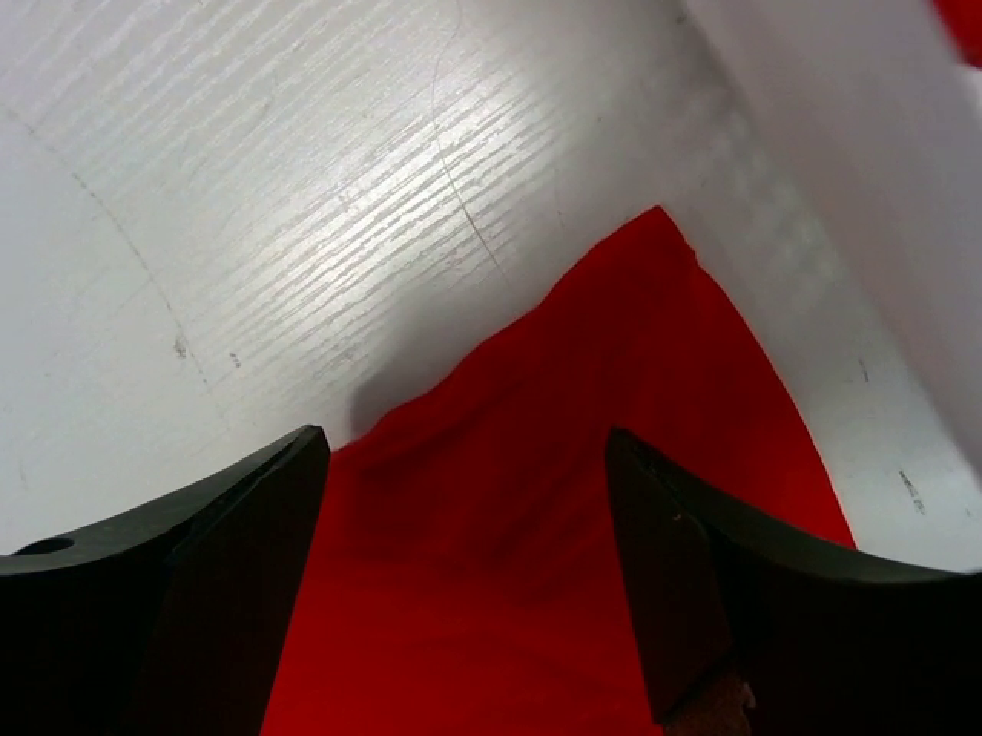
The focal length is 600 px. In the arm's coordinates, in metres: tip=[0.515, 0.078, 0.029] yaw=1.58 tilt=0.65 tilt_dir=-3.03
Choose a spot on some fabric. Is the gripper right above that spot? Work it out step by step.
Fabric: at (462, 606)
Where the gripper would land: (472, 425)
Offset right in the image ≈ -0.004 m
Offset up in the image ≈ -0.057 m
Image right, in the arm's axes = (cos(yaw), sin(yaw)) = (cos(1.58), sin(1.58)) = (-0.009, 1.000)
Image up, in the arm's axes = (-sin(yaw), cos(yaw)) = (-1.000, -0.009)
Move = offset right × image right + offset up × image up = -0.004 × (-0.009, 1.000) + (-0.057) × (-1.000, -0.009) = (0.057, -0.003) m
New position = tip + move = (0.515, 0.078) + (0.057, -0.003) = (0.572, 0.075) m
Distance to move = √(0.057² + (-0.003)²) = 0.057 m
Lined up (within 0.02 m)? 0.057 ≥ 0.02, so no
